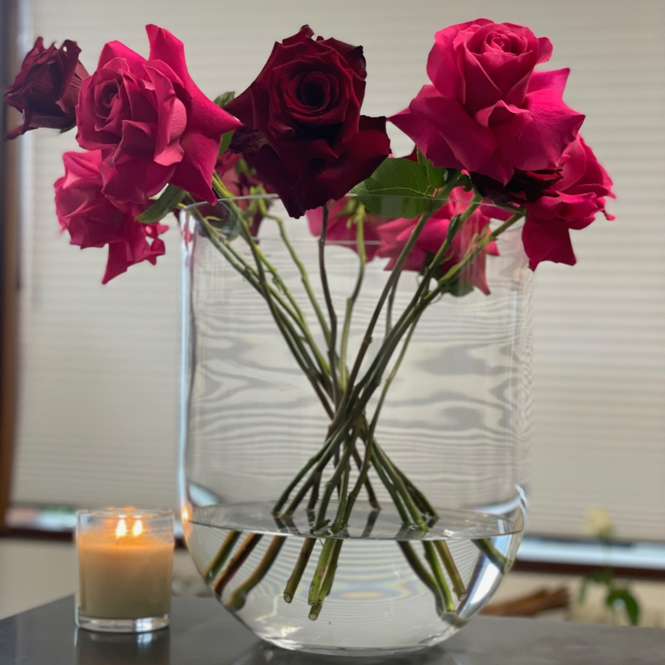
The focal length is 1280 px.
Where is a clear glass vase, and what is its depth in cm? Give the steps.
Position in the image: (413, 443)
Opposite edges: (303, 217), (393, 649)
Size in the image = √((393 − 303)² + (649 − 217)²) = 441 px
Actual size ≈ 32.1 cm
Distance = focal length × actual size / size in the image = 1280 × 32.1 / 441 = 93.2 cm
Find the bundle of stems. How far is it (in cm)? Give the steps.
Position in the image: (344, 406)
Opposite edges: (318, 616), (358, 204)
Size in the image = √((358 − 318)² + (616 − 204)²) = 414 px
Actual size ≈ 29.9 cm
Distance = focal length × actual size / size in the image = 1280 × 29.9 / 414 = 92.4 cm
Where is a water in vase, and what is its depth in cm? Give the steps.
Position in the image: (361, 574)
Opposite edges: (199, 569), (499, 577)
Size in the image = √((499 − 199)² + (577 − 569)²) = 300 px
Actual size ≈ 21.4 cm
Distance = focal length × actual size / size in the image = 1280 × 21.4 / 300 = 91.3 cm
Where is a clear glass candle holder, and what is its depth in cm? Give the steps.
Position in the image: (125, 569)
Opposite edges: (121, 632), (129, 508)
Size in the image = √((129 − 121)² + (632 − 508)²) = 124 px
Actual size ≈ 10.0 cm
Distance = focal length × actual size / size in the image = 1280 × 10.0 / 124 = 103.2 cm
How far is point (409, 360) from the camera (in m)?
0.932
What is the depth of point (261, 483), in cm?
92.9
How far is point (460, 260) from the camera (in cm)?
93.2
